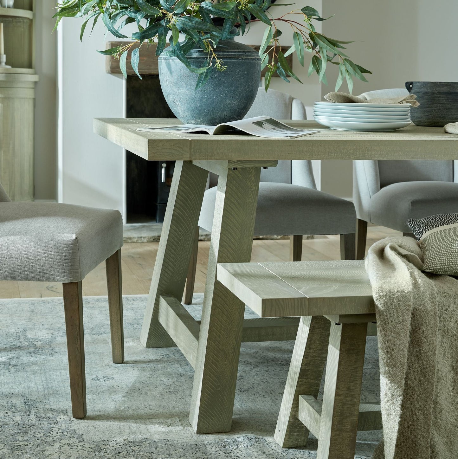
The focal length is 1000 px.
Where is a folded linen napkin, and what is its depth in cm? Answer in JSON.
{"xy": [359, 100], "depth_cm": 307.7}
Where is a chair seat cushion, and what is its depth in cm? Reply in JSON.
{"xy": [291, 210], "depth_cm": 348.6}
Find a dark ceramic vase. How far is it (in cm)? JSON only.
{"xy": [216, 89], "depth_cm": 279.5}
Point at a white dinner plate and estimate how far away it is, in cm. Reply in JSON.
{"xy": [362, 125], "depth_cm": 282.9}
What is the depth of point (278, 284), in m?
2.341
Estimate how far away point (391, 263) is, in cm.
238.0
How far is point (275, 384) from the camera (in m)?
3.118
